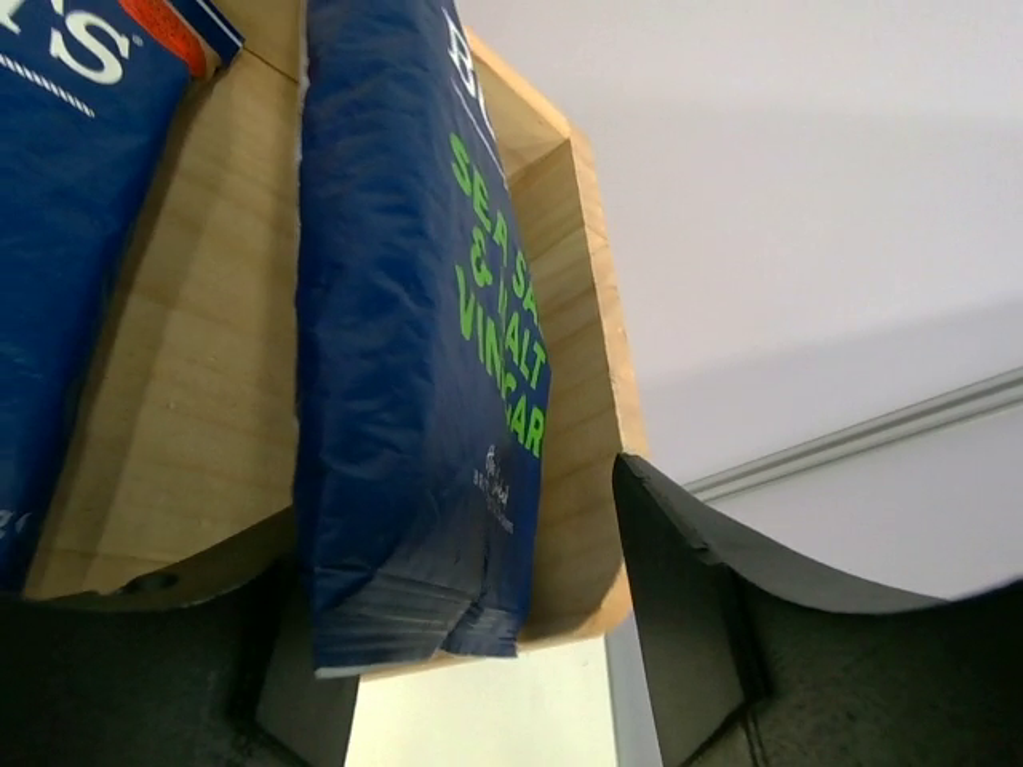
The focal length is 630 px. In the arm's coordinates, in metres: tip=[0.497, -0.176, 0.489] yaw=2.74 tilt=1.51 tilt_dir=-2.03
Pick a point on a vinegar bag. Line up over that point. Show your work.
Vinegar bag: pixel (408, 353)
Going straight down, the gripper lands at: (374, 531)
Gap right in the picture ≈ -0.059 m, ignoring height (the point only appears right of the landing spot because of the viewpoint)
Gap up in the picture ≈ -0.023 m, ignoring height (the point only appears above the landing spot because of the viewpoint)
Picture right, in the arm's axes = (cos(yaw), sin(yaw)) = (cos(2.74), sin(2.74)) = (-0.920, 0.391)
Picture up, in the arm's axes = (-sin(yaw), cos(yaw)) = (-0.391, -0.920)
Move = gap right × picture right + gap up × picture up = -0.059 × (-0.920, 0.391) + (-0.023) × (-0.391, -0.920) = (0.063, -0.002) m
Goal = tip + move = (0.497, -0.176) + (0.063, -0.002) = (0.560, -0.178) m
Length of the move = √(0.063² + (-0.002)²) = 0.063 m
Lined up to begin with (within 0.02 m)? 0.063 ≥ 0.02, so no
